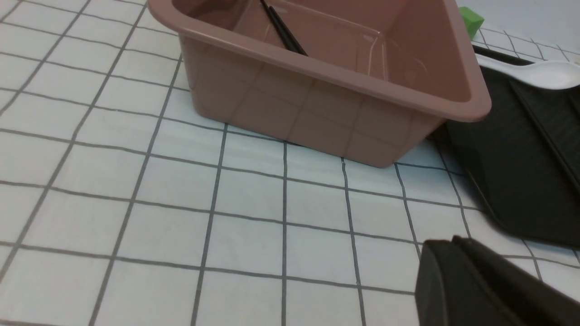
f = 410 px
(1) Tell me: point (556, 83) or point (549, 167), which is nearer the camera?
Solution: point (549, 167)
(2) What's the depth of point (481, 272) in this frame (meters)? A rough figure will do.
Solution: 0.09 metres
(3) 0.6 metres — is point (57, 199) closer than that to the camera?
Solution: yes
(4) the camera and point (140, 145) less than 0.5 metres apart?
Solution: yes
